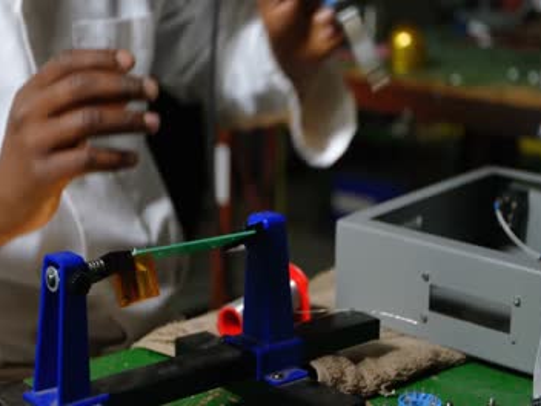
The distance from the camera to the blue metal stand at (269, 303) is 106cm.
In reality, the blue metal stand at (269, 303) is 3cm wide.
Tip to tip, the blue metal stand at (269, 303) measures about 13cm.
